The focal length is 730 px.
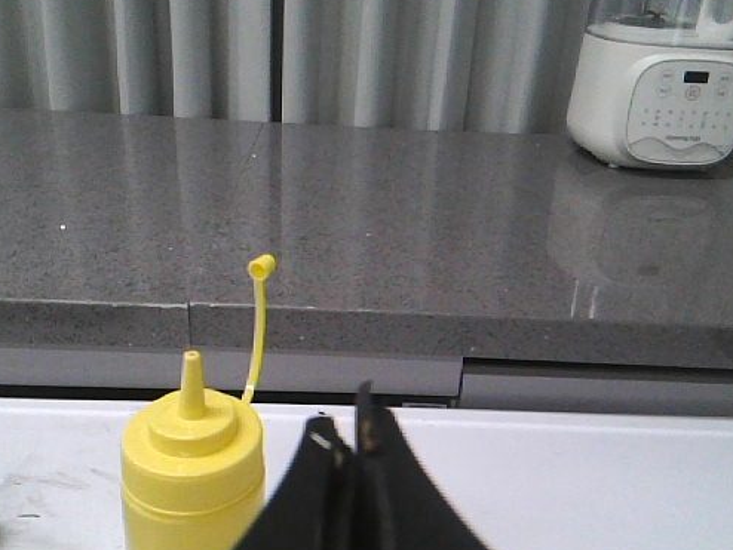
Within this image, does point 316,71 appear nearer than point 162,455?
No

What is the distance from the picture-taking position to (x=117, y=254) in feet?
2.124

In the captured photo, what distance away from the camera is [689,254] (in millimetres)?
731

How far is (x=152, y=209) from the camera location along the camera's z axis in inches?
29.77

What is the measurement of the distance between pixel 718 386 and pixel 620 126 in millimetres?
416

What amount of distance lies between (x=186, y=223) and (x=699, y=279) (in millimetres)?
487

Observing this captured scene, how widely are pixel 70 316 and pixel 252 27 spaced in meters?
0.633

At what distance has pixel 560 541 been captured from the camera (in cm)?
49.9

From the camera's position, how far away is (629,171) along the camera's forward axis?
3.237 ft

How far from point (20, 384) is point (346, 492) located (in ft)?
1.927

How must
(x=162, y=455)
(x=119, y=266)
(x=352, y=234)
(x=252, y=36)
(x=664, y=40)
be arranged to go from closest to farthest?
(x=162, y=455)
(x=119, y=266)
(x=352, y=234)
(x=664, y=40)
(x=252, y=36)

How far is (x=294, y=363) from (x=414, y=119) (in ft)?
2.083

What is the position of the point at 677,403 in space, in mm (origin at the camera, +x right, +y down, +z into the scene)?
(265, 110, 642)

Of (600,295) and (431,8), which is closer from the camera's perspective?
(600,295)

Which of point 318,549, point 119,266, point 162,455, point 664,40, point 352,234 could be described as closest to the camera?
point 318,549

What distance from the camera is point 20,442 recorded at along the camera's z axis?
0.550 m

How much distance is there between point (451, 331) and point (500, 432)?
0.311 ft

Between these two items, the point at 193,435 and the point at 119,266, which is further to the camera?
the point at 119,266

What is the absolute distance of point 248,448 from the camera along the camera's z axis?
12.24 inches

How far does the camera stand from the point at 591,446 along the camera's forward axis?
0.595 metres

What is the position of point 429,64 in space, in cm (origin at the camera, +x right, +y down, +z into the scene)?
(9.4, -31.6, 110.0)

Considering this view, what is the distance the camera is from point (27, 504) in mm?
493

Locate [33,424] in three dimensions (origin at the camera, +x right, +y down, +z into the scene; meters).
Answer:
(-0.262, 0.118, 0.569)
